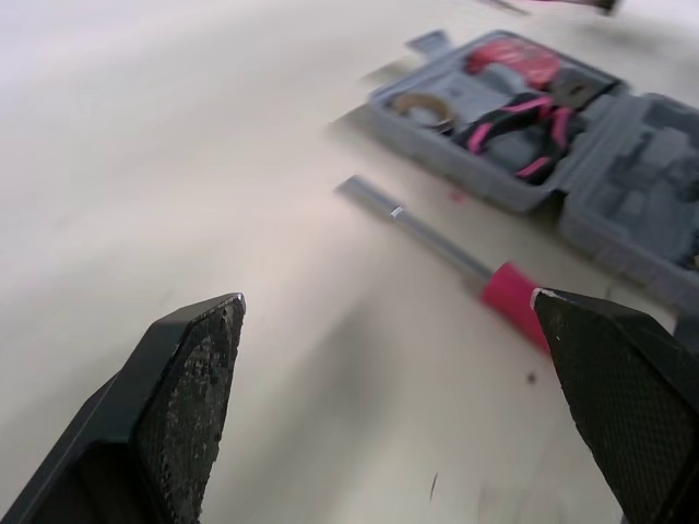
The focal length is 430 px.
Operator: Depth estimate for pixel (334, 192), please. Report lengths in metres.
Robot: It's 0.214 metres away.
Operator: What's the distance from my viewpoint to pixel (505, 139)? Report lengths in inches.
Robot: It's roughly 9.7 inches from the lens.
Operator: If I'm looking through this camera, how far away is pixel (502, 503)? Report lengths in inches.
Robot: It's about 5.1 inches away.
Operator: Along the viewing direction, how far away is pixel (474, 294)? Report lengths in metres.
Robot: It's 0.184 metres away.
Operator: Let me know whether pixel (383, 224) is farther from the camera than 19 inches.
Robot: no
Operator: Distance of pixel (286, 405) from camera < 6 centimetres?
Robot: no
